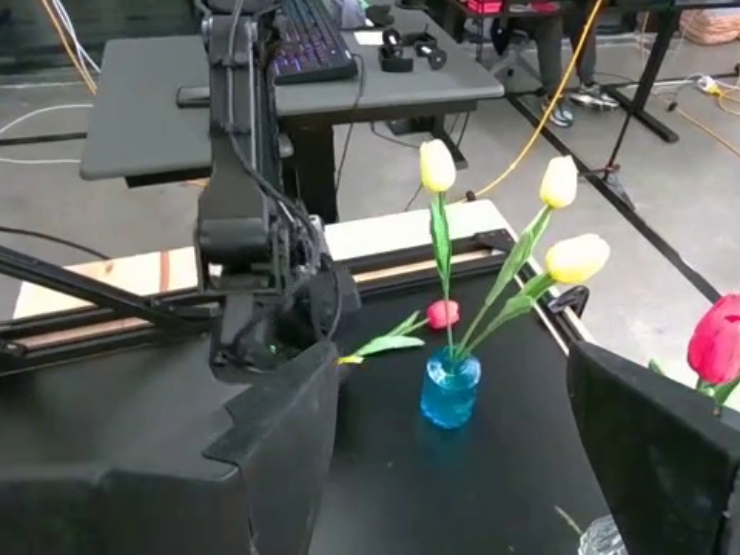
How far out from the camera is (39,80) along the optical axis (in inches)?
119.52

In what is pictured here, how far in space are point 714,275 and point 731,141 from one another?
1.330 meters

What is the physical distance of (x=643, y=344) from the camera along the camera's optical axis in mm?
1714

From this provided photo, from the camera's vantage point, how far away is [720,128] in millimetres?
2879

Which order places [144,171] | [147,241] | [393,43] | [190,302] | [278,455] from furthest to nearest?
[147,241], [393,43], [144,171], [190,302], [278,455]

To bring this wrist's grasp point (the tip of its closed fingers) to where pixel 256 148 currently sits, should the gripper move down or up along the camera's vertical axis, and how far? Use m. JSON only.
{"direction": "up", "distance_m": 0.136}

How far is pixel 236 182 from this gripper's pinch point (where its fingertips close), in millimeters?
386

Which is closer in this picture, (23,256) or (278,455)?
(278,455)

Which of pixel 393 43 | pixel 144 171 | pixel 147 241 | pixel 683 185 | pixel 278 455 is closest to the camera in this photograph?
pixel 278 455

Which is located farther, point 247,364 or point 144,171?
point 144,171

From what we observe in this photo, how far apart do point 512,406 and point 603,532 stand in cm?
18.0

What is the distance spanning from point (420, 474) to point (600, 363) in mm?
513

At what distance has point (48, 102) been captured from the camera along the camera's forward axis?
2.861 metres

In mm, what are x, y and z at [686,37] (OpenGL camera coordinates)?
(2610, 1980, -3858)

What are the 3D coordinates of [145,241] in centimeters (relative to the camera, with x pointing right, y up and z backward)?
(-88.9, 14.5, -208.1)

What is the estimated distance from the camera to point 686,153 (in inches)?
105.53

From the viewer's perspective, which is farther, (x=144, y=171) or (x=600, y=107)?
(x=600, y=107)

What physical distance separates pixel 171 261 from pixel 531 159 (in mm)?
2226

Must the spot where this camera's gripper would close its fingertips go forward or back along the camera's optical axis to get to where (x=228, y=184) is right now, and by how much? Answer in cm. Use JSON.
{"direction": "forward", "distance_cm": 34.6}

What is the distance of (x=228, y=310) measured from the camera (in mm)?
460

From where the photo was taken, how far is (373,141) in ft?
8.750

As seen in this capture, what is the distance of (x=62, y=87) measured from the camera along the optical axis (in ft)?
9.826

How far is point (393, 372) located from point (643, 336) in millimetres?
1461

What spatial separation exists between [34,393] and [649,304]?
1928 millimetres

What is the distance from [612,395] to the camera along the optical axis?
82 mm

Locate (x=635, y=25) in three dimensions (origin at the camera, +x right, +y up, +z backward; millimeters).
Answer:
(2069, 1965, -3683)

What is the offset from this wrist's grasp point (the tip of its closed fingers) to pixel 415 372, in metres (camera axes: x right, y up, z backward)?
(0.040, -0.106, -0.547)
